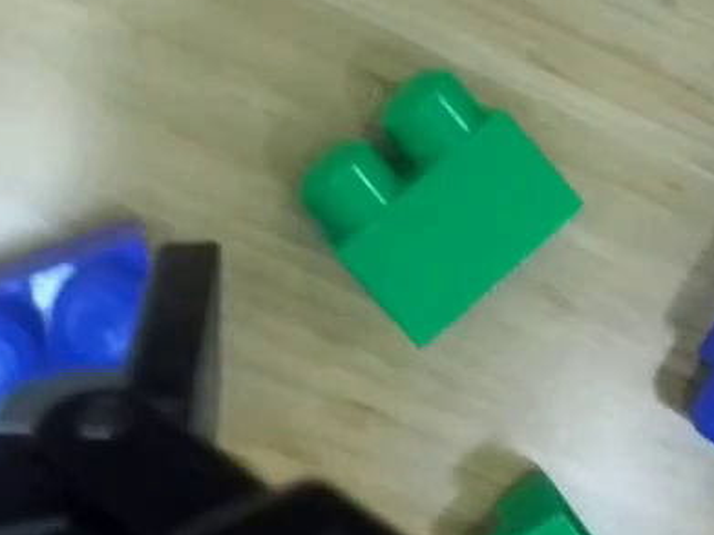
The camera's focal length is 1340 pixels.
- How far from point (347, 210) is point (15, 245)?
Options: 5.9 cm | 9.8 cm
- 9.8 cm
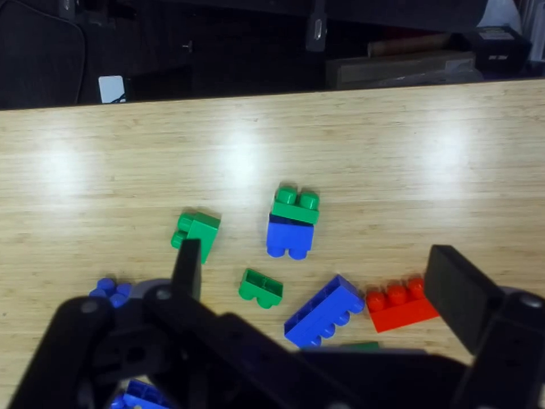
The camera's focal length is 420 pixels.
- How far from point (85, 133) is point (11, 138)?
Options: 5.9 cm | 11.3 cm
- 11.3 cm
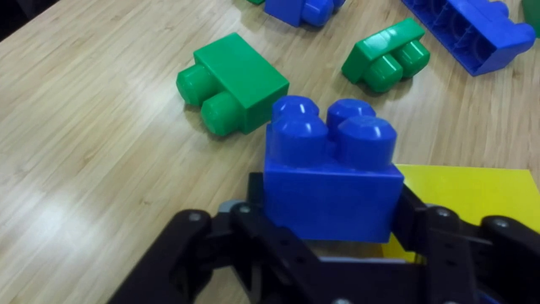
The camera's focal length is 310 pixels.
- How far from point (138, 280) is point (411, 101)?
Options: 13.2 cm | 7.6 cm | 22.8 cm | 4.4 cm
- 22.8 cm
